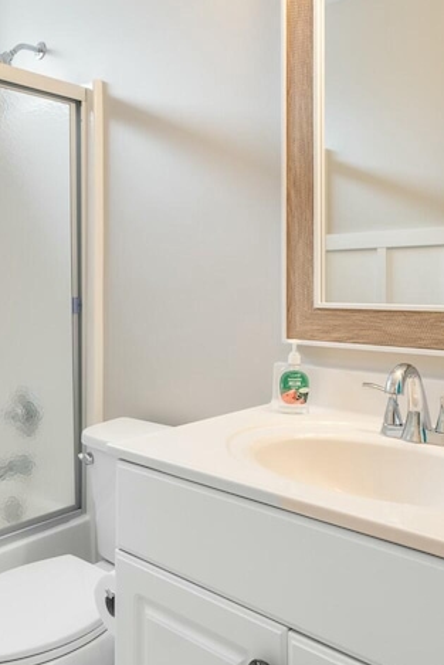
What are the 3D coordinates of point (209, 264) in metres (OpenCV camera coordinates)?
(-0.04, -0.18, 1.58)

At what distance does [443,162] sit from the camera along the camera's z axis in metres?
1.16

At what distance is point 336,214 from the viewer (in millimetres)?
1308

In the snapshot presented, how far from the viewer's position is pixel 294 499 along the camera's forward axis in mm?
791

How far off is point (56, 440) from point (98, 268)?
559mm

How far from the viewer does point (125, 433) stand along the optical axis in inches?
65.3

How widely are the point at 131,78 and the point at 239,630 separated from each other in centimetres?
149

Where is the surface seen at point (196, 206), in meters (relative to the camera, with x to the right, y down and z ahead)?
(-0.07, -0.34, 1.61)

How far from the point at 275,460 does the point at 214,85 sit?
38.0 inches

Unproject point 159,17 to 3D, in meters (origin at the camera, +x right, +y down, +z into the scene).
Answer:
(-0.18, -0.88, 1.65)

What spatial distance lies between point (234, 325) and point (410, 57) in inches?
28.0

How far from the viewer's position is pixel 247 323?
4.95 ft

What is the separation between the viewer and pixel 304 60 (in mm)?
1317

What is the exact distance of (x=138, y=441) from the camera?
103 cm

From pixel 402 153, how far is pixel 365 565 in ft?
2.65

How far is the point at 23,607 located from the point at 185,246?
94 centimetres

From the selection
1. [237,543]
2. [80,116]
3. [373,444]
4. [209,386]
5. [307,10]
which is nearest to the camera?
[237,543]

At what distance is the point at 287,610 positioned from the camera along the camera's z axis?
816 mm

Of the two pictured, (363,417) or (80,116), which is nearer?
(363,417)

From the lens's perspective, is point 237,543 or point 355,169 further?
point 355,169

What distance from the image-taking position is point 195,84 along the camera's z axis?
1577 mm

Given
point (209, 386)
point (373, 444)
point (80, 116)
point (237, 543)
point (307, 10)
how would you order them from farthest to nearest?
point (80, 116) → point (209, 386) → point (307, 10) → point (373, 444) → point (237, 543)

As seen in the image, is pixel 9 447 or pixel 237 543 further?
pixel 9 447
